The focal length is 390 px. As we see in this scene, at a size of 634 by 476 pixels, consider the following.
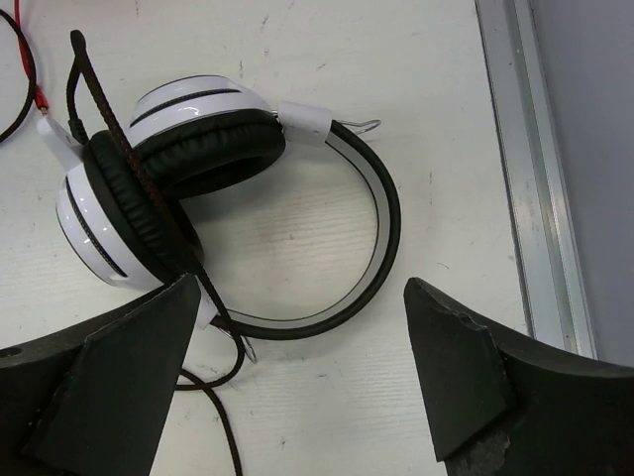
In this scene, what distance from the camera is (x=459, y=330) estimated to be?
0.10 meters

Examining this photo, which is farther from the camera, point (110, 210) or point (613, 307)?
point (613, 307)

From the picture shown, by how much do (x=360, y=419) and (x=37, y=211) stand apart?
29.3 centimetres

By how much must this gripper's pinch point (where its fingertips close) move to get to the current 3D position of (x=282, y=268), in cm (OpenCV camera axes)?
(-1.9, 0.1, 13.7)

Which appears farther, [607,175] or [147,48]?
[147,48]

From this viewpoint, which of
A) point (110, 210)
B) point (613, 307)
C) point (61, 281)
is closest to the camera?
point (110, 210)

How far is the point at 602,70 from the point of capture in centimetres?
26.9

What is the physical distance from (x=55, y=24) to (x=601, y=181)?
444 millimetres

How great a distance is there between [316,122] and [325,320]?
12.4 centimetres

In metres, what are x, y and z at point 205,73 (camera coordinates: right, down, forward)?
(-0.088, -0.134, 0.304)

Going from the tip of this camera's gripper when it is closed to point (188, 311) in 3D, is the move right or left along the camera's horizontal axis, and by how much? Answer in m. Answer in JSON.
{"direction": "left", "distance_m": 0.040}

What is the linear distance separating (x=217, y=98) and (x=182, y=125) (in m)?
0.02

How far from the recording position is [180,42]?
30.8cm

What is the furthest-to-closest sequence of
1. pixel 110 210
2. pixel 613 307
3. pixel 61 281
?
pixel 61 281 > pixel 613 307 > pixel 110 210

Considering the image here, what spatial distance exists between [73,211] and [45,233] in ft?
0.42

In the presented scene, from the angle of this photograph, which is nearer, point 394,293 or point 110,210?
point 110,210

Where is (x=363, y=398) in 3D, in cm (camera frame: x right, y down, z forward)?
(3.3, 10.9, 27.4)

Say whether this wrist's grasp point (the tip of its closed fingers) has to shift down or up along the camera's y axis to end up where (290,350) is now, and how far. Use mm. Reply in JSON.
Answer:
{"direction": "down", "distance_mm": 60}

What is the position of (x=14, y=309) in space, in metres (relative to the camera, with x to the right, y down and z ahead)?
(-0.233, 0.051, 0.295)

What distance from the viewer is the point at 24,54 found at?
0.31 meters

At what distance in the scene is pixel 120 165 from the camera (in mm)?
203

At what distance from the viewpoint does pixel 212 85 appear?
216 mm

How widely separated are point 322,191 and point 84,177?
0.15 metres

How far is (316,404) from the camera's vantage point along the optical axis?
0.905ft

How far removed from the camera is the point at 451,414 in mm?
102

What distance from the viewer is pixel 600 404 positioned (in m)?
0.05

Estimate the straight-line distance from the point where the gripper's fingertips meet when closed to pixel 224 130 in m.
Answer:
0.11
